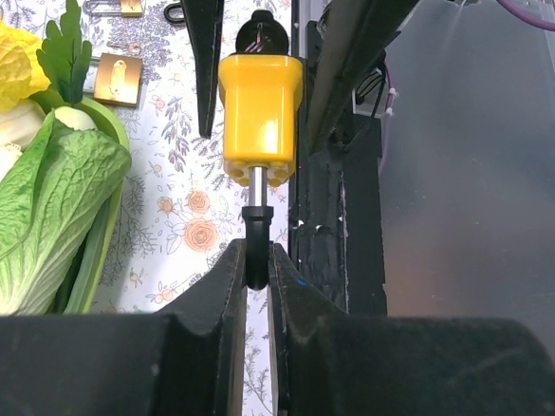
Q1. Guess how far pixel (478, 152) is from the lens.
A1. around 0.598 m

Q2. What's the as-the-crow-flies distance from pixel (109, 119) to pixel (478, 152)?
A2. around 0.540 m

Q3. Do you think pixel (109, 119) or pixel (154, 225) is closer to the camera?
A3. pixel (109, 119)

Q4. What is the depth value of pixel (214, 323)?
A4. around 0.070 m

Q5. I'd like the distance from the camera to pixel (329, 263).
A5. around 0.475 m

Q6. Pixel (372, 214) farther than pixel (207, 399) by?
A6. around 0.449 m

